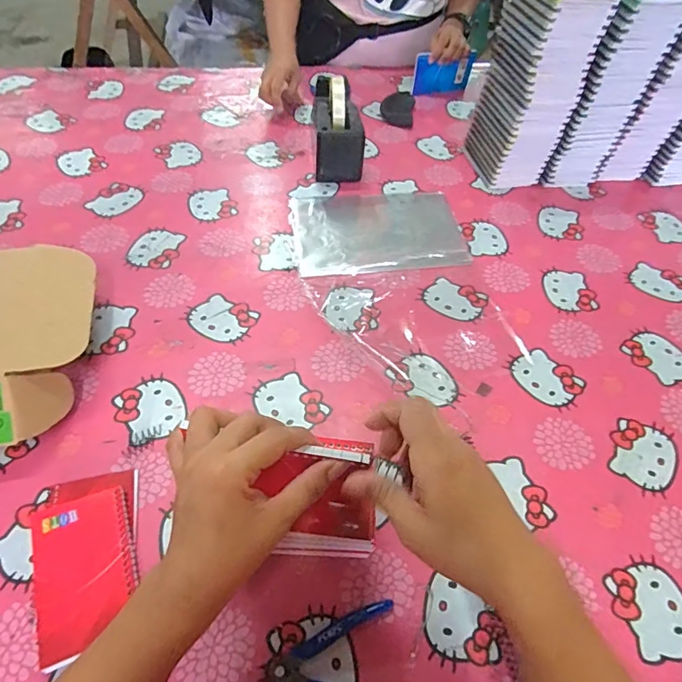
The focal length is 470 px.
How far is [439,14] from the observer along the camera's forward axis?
3.394 feet

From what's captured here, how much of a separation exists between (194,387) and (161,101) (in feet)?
2.249

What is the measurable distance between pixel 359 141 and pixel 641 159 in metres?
0.504

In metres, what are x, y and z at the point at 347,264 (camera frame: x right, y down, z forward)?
(0.009, -0.112, 0.687)

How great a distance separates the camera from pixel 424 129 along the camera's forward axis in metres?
0.934

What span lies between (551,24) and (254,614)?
0.772m

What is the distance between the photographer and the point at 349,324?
621 mm

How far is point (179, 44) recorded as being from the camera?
7.192 feet

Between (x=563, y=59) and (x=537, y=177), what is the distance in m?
0.203

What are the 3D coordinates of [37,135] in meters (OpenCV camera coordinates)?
(-0.544, -0.368, 0.842)

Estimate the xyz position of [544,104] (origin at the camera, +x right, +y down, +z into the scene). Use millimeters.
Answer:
(306, -356, 706)

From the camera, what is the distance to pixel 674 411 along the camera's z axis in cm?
57.1

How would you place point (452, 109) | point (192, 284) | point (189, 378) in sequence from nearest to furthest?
point (189, 378) → point (192, 284) → point (452, 109)

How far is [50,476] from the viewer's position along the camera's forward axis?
48.2 cm

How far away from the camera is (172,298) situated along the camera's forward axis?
2.090 feet

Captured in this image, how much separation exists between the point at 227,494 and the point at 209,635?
23.0 cm

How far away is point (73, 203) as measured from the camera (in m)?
0.743

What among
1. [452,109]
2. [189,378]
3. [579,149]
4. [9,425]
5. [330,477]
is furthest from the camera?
[452,109]

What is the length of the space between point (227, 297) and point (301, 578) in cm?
36.6

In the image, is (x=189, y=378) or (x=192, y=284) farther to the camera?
(x=192, y=284)

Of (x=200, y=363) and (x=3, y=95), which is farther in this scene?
(x=3, y=95)

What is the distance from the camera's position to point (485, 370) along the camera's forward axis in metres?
0.591
